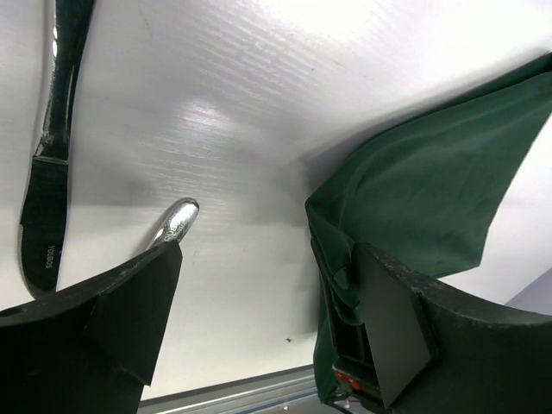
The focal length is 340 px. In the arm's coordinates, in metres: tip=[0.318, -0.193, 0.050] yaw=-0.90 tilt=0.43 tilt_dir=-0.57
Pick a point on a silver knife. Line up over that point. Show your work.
Silver knife: pixel (67, 16)
Where the gripper would land: (237, 195)
Error right in the picture ≈ -0.045 m
Error up in the picture ≈ 0.089 m
Picture right, in the arm's axes = (cos(yaw), sin(yaw)) = (cos(-0.90), sin(-0.90)) = (0.622, -0.783)
Picture up, in the arm's axes = (-sin(yaw), cos(yaw)) = (0.783, 0.622)
Move = error right × picture right + error up × picture up = -0.045 × (0.622, -0.783) + 0.089 × (0.783, 0.622) = (0.042, 0.091) m
New position = tip + move = (0.318, -0.193) + (0.042, 0.091) = (0.360, -0.102) m
Distance to move = √(0.042² + 0.091²) = 0.100 m
Lined up before moving (within 0.02 m)? 0.100 ≥ 0.02, so no
